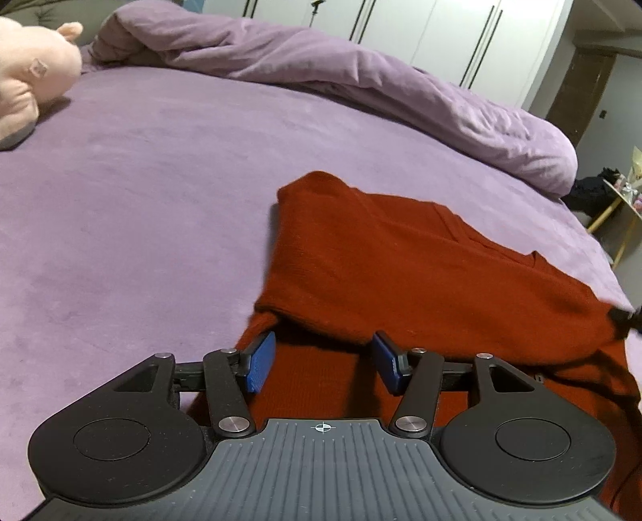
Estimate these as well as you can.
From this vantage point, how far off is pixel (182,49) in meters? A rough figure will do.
Roughly 0.61 m
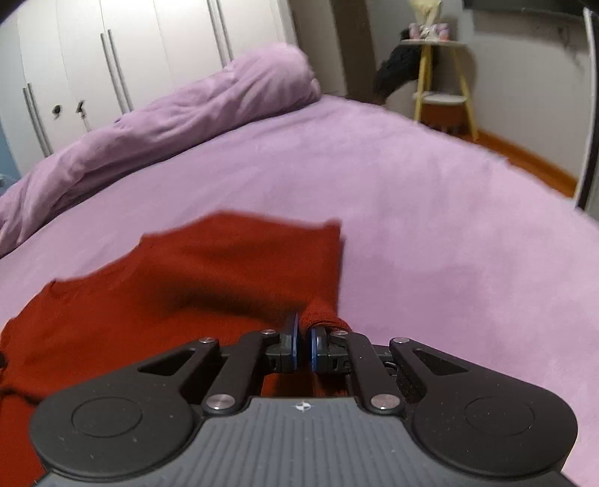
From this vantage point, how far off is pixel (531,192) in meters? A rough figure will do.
Roughly 0.22 m
